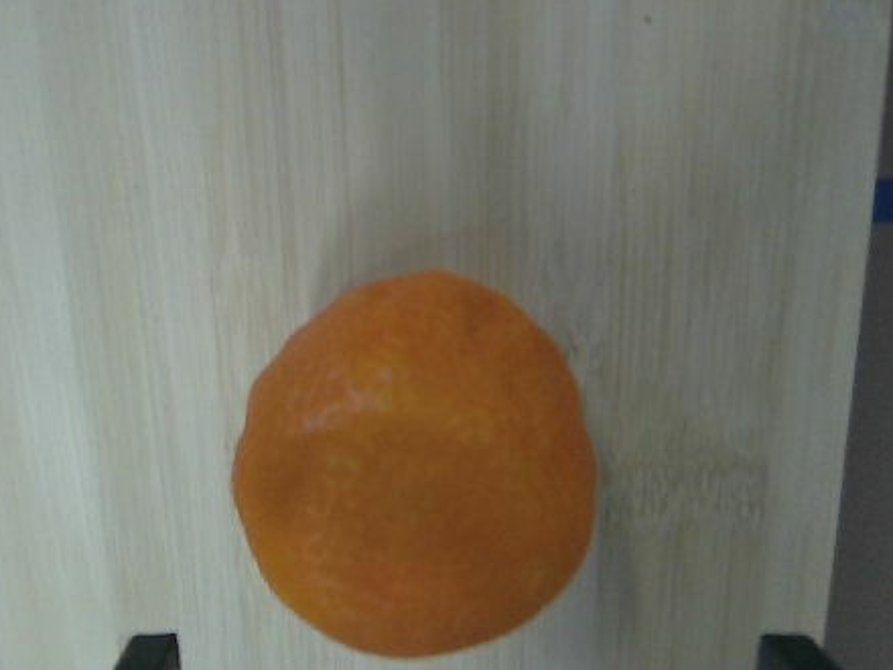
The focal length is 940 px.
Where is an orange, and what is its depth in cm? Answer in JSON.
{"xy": [415, 474], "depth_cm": 16.3}
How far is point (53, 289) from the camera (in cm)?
24.2
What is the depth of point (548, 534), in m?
0.169
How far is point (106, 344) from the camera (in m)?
0.244
